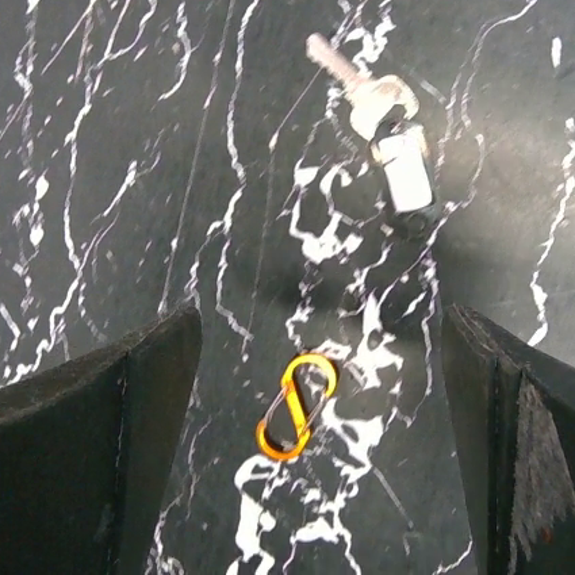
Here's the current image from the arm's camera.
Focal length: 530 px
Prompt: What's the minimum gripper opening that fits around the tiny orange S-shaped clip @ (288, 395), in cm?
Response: Probably around 1.9 centimeters.

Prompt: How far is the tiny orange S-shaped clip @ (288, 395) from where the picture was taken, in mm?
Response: About 227 millimeters from the camera.

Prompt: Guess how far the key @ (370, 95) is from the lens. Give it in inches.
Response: The key @ (370, 95) sits about 8.4 inches away.

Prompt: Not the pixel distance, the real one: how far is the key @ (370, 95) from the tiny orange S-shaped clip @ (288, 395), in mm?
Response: Best guess: 129 millimeters.

